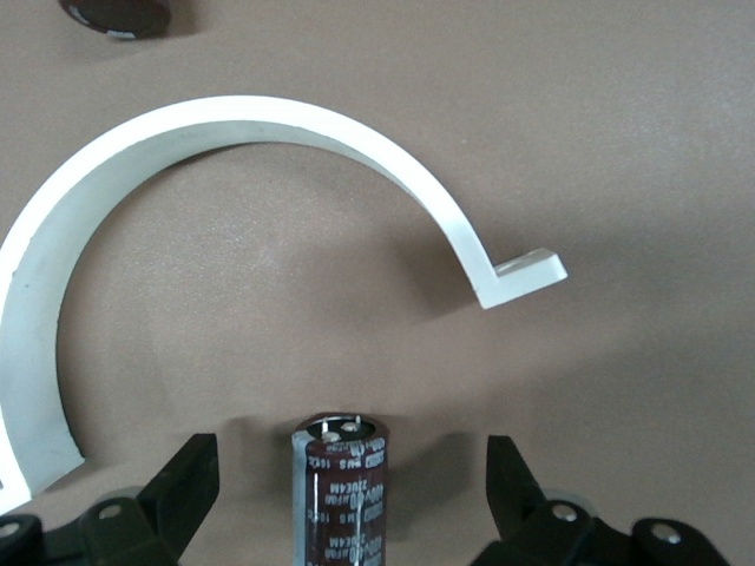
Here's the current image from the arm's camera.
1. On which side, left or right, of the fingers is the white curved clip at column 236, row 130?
left
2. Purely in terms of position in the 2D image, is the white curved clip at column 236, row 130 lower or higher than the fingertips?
higher
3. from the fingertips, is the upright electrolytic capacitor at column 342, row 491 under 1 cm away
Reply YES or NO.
NO
